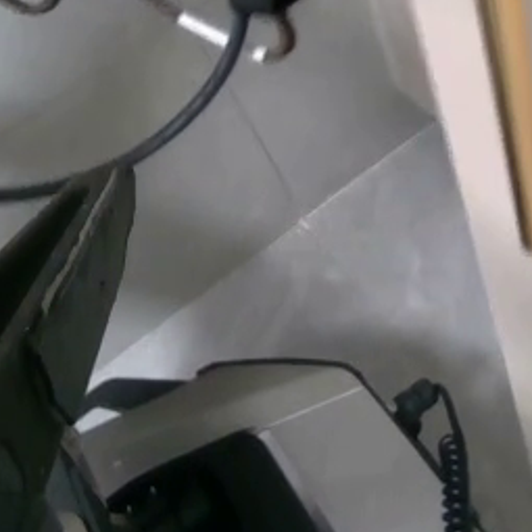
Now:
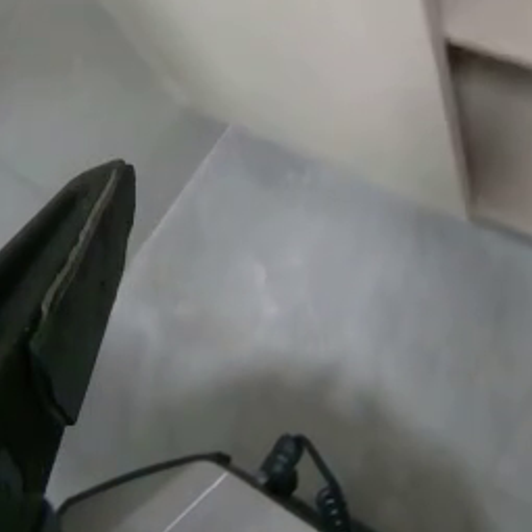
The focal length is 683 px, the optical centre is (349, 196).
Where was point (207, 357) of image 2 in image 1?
[340, 324]
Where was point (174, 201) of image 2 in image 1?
[358, 175]
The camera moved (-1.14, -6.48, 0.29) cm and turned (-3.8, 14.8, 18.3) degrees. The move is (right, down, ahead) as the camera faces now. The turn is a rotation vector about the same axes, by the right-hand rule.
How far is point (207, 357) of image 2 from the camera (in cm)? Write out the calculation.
Same point in image 1: (340, 324)
Lens distortion: small
Corrected for the turn = (340, 324) rotated by (3.8, -14.8, -18.3) degrees = (198, 306)
Shift in y = 306 - 357 = -51 px
Pixels from centre = 306 - 196 = 110 px
Depth = (focal length × move down - pixels from centre × move ahead) / shift = (683 × (-6.48) - 110 × 0.29) / (-51) = (-4425.84 - 31.9) / (-51) = -4457.74 / (-51) = 87.4 cm
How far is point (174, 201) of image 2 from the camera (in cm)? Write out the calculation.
Same point in image 1: (358, 175)
Lens distortion: small
Corrected for the turn = (358, 175) rotated by (3.8, -14.8, -18.3) degrees = (166, 156)
Shift in y = 156 - 201 = -45 px
Pixels from centre = 156 - 196 = -40 px
Depth = (focal length × move down - pixels from centre × move ahead) / shift = (683 × (-6.48) - (-40) × 0.29) / (-45) = (-4425.84 - (-11.6)) / (-45) = -4414.24 / (-45) = 98.1 cm
